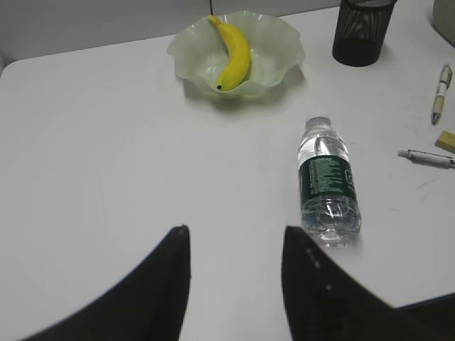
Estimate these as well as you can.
Prompt: Suppose someone rolled the bottle seen at x=329, y=209 directly at the yellow eraser seen at x=446, y=140. Would it head toward the right or left of the photo?
Response: Right

Prompt: From the camera's spot, on which side of the yellow eraser seen at x=446, y=140 should I tell someone to look for the bottle seen at x=329, y=209, right or left?
Response: Left

